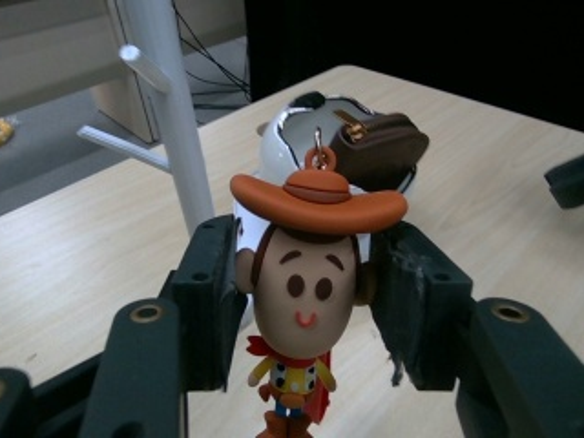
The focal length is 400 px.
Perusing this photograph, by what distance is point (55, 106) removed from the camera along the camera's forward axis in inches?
86.81

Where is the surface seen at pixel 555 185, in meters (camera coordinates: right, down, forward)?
(0.224, -0.029, 0.347)

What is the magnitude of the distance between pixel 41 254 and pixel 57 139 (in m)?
1.85

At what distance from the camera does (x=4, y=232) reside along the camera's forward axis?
0.39 meters

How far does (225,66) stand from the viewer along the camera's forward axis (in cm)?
231.5

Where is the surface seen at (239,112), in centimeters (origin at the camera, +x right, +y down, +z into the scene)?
(-7.7, -15.7, 58.0)

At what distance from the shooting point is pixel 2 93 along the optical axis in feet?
4.32

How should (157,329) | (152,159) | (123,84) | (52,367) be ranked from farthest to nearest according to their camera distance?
(123,84) → (52,367) → (152,159) → (157,329)

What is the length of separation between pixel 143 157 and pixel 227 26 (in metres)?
1.86

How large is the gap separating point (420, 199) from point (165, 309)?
0.38 meters

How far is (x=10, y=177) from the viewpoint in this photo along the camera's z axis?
1.66 metres

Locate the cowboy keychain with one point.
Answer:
[305,302]

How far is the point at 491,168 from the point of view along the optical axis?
455 millimetres

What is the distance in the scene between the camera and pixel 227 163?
47.7 cm

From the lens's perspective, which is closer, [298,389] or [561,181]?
[298,389]

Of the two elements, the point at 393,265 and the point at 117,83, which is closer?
the point at 393,265

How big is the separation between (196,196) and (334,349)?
0.15m

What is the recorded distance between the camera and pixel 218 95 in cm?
219.6
